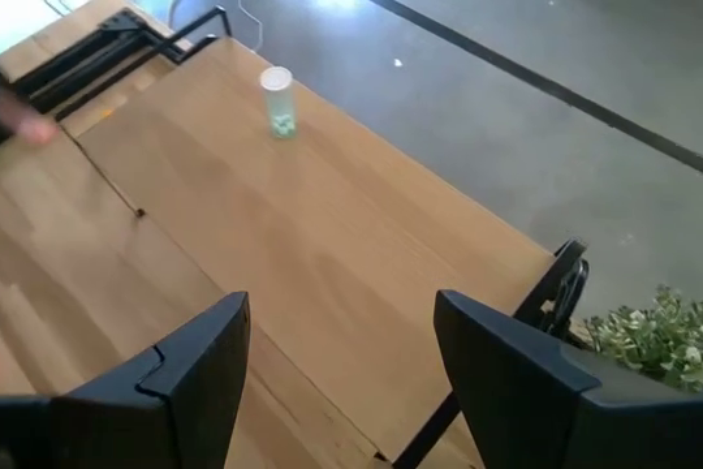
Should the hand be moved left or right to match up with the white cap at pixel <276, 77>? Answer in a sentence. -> Pretty sure it's left.
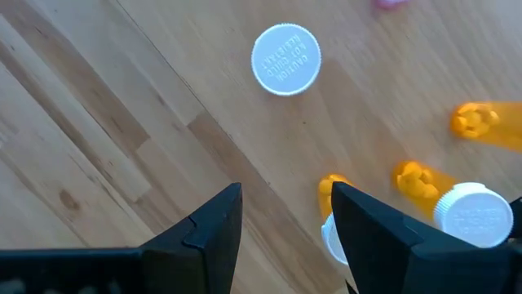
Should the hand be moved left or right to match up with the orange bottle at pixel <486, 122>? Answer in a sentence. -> Pretty sure it's right.
